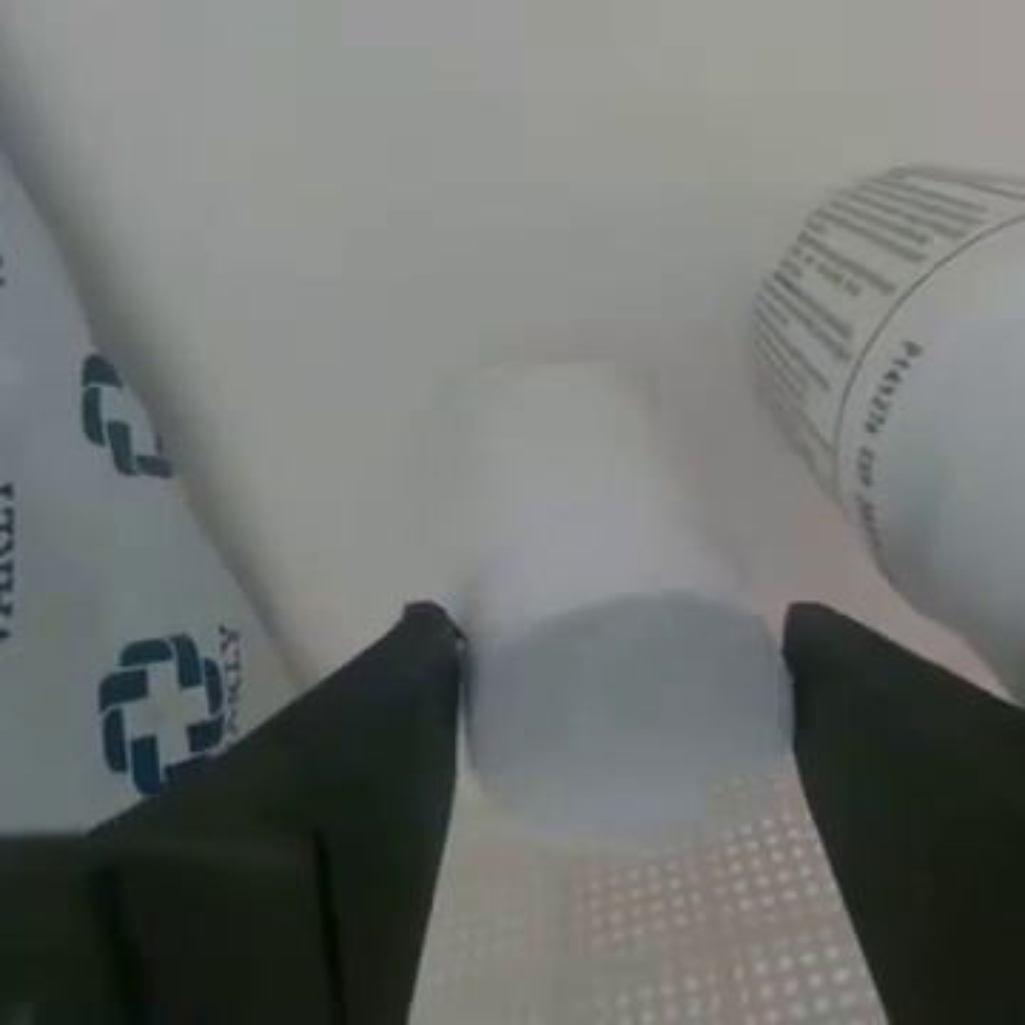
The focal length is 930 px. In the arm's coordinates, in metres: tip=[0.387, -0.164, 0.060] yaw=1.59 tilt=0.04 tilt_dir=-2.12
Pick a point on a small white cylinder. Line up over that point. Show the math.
Small white cylinder: at (616, 642)
Where the gripper would land: (611, 671)
Gap right in the picture ≈ -0.002 m
Gap up in the picture ≈ 0.012 m
Picture right, in the arm's axes = (cos(yaw), sin(yaw)) = (cos(1.59), sin(1.59)) = (-0.019, 1.000)
Picture up, in the arm's axes = (-sin(yaw), cos(yaw)) = (-1.000, -0.019)
Move = gap right * picture right + gap up * picture up = -0.002 * (-0.019, 1.000) + 0.012 * (-1.000, -0.019) = (-0.012, -0.002) m
Goal = tip + move = (0.387, -0.164) + (-0.012, -0.002) = (0.375, -0.166) m
Length of the move = sqrt((-0.012)^2 + (-0.002)^2) = 0.012 m
Lined up before moving (within 0.02 m)? 0.012 < 0.02, so yes
